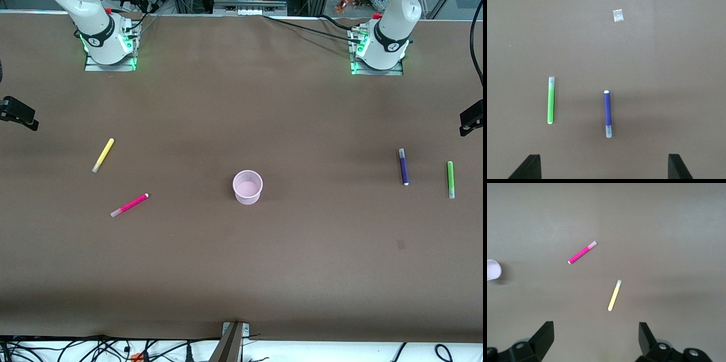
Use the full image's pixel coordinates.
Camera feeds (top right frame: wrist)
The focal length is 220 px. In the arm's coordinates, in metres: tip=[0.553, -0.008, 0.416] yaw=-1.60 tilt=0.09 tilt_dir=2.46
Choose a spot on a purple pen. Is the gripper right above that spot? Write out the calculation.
Purple pen: pixel (607, 114)
Going straight down, the gripper lands at: (622, 76)
Offset right in the image: about -0.043 m
Offset up in the image: about -0.103 m
Image right, in the arm's axes = (cos(yaw), sin(yaw)) = (cos(-1.60), sin(-1.60)) = (-0.029, -1.000)
Image up, in the arm's axes = (-sin(yaw), cos(yaw)) = (1.000, -0.029)
Move = offset right * image right + offset up * image up = -0.043 * (-0.029, -1.000) + (-0.103) * (1.000, -0.029) = (-0.102, 0.046) m
New position = tip + move = (0.553, -0.008) + (-0.102, 0.046) = (0.451, 0.038) m
Distance to move = sqrt((-0.102)^2 + 0.046^2) = 0.112 m
Lined up (within 0.02 m)? 0.112 >= 0.02, so no
